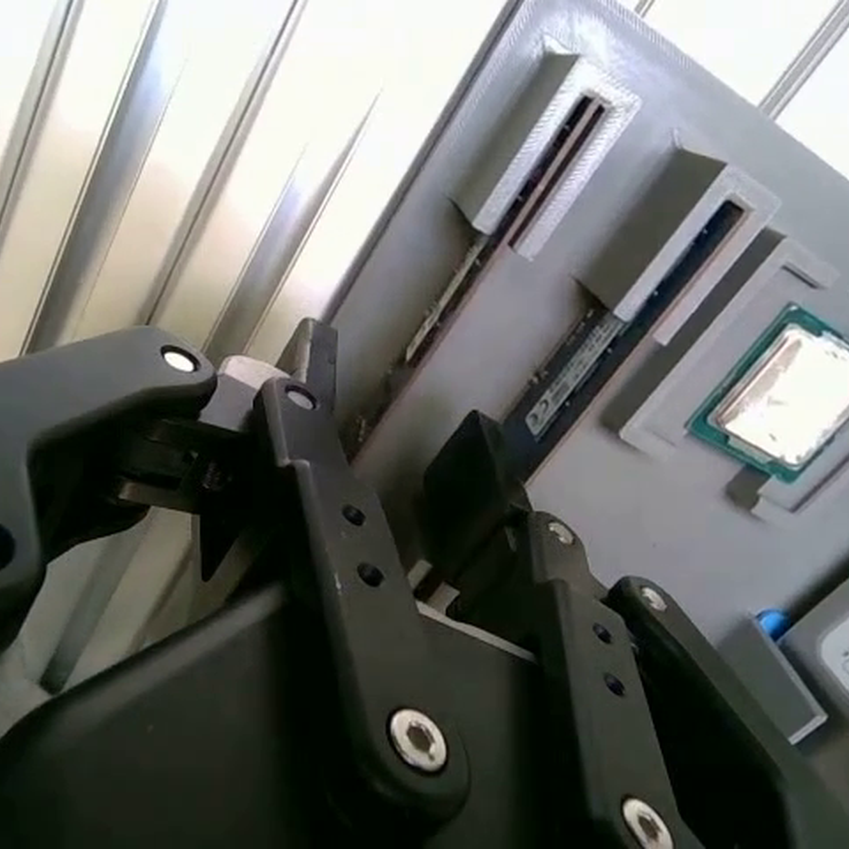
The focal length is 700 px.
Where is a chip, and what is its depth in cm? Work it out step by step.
Pixel: (803, 379)
Endpoints: (737, 457), (845, 338)
Size in the image = √((845 − 737)² + (457 − 338)²) = 161 px
True size ≈ 3.7 cm
Distance = focal length × true size ÷ size in the image = 700 × 3.7 ÷ 161 = 16.1 cm
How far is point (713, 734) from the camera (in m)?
0.09
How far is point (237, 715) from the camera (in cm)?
6.4
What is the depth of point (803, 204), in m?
0.16
